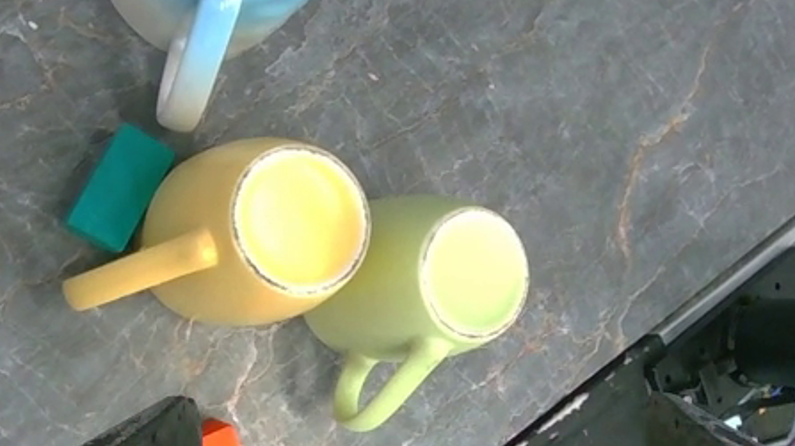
If the image were rotated 180 degrees, which side would the handle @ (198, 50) be on, left or right? right
If the gripper and the yellow mug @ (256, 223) were listed in the camera's left-to-right order, would the yellow mug come last? no
A scan reads the image's pixels row by row starting from the bottom. Which does it reach first, the handle or the yellow mug? the yellow mug
Viewing this photo on a small screen that starts at the top and scrolls down, which of the handle or the yellow mug comes into view first? the handle
